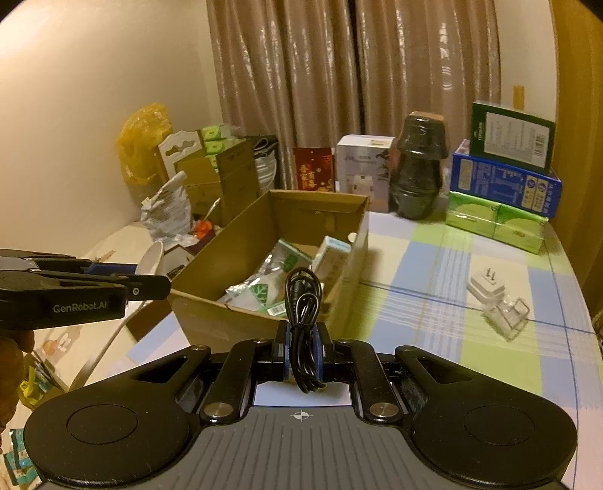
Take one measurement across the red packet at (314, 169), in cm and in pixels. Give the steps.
Actual size ~ 10.1 cm
Edge pixels: (296, 170), (333, 169)
Size in the image = sqrt((333 - 296)**2 + (170 - 169)**2) = 37 px
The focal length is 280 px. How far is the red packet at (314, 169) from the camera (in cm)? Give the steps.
Depth = focal length * actual size / size in the image = 280 * 10.1 / 37 = 76.4 cm
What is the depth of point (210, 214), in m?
1.324
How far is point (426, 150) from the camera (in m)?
0.551
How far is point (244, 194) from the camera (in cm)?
149.4
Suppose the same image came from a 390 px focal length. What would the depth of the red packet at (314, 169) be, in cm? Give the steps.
Depth = focal length * actual size / size in the image = 390 * 10.1 / 37 = 106.5 cm
